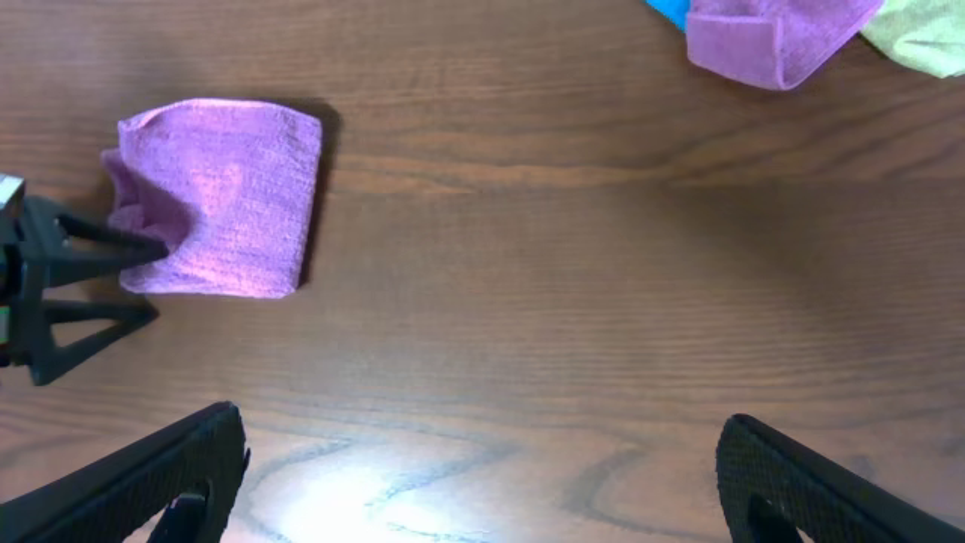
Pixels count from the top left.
**Question:** I want to know how far the green cloth at [915, 29] is from the camera. I need it in centimetres. No need to be exact. Digits only.
**Answer:** 32

**Question:** Are my finger tips less than 80 cm off from the purple cloth at [213, 165]? Reply YES or NO.
**Answer:** YES

**Question:** Tell me the sideways offset of the green cloth at [915, 29] relative to the end effector. I need it in centimetres. No need to be exact. Digits only. Use signs: + is right.
**Answer:** +29

